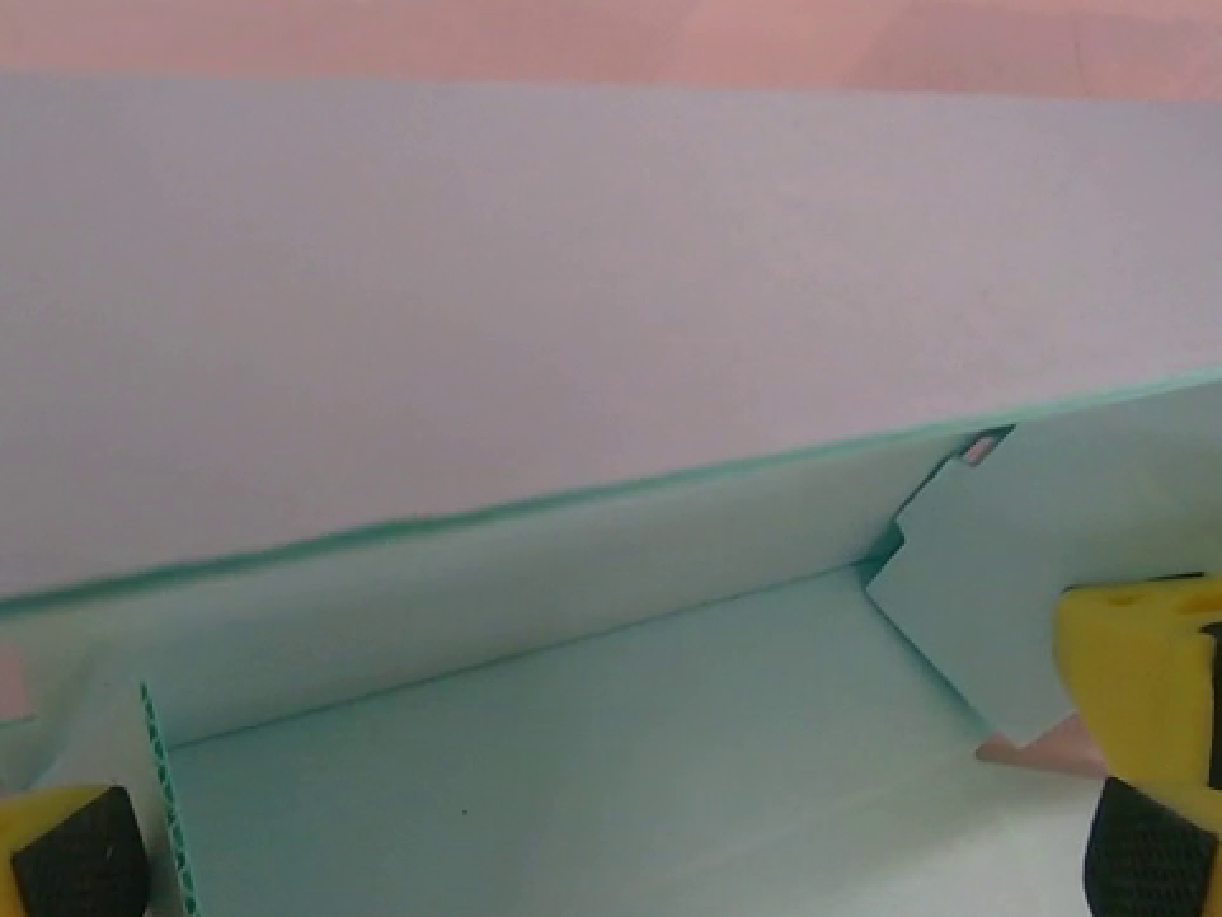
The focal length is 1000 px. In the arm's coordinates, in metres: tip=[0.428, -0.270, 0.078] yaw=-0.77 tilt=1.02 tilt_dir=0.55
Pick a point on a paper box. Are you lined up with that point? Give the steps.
Paper box: pixel (557, 768)
Spot straight below the gripper: (464, 904)
Gap right in the picture ≈ 0.013 m
Gap up in the picture ≈ 0.020 m
Picture right, in the arm's axes = (cos(yaw), sin(yaw)) = (cos(-0.77), sin(-0.77)) = (0.718, -0.696)
Picture up, in the arm's axes = (-sin(yaw), cos(yaw)) = (0.696, 0.718)
Move = gap right * picture right + gap up * picture up = 0.013 * (0.718, -0.696) + 0.020 * (0.696, 0.718) = (0.023, 0.005) m
Target = tip + move = (0.428, -0.270) + (0.023, 0.005) = (0.451, -0.265) m
Length of the move = sqrt(0.023^2 + 0.005^2) = 0.024 m
Lined up (within 0.02 m)? 0.024 >= 0.02, so no
